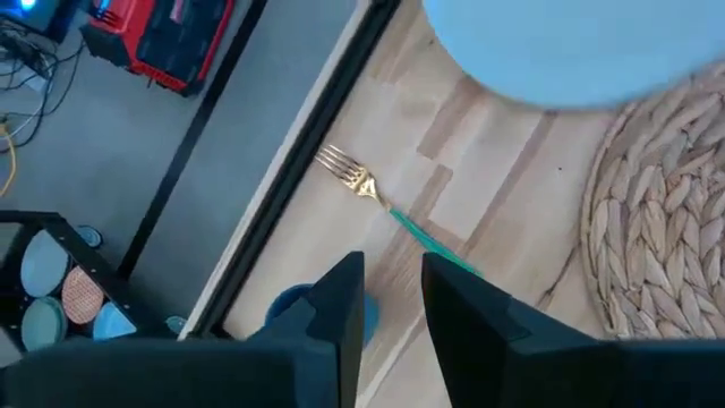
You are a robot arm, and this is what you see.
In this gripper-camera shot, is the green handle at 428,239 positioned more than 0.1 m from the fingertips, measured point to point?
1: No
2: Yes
2: Yes
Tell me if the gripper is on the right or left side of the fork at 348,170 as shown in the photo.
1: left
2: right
2: right
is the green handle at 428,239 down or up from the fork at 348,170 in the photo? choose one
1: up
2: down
2: down
